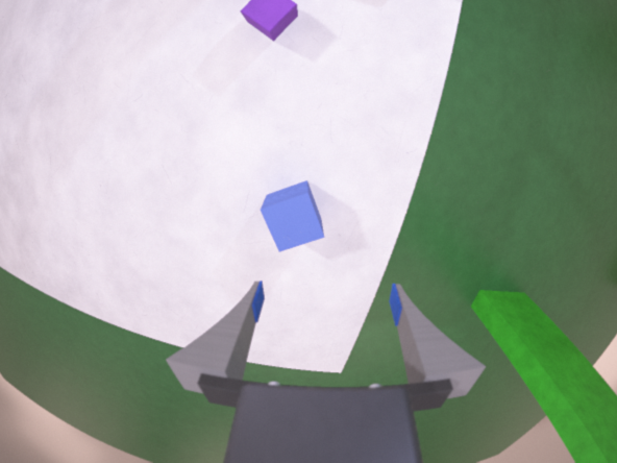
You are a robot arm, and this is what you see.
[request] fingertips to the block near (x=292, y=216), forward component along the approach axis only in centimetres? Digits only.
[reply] 9.9
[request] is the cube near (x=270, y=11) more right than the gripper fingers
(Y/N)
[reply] N
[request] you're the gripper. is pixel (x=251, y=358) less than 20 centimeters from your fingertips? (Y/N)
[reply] N
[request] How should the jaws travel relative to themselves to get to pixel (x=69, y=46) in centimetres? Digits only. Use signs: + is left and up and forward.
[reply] (31.4, 21.0, 12.8)
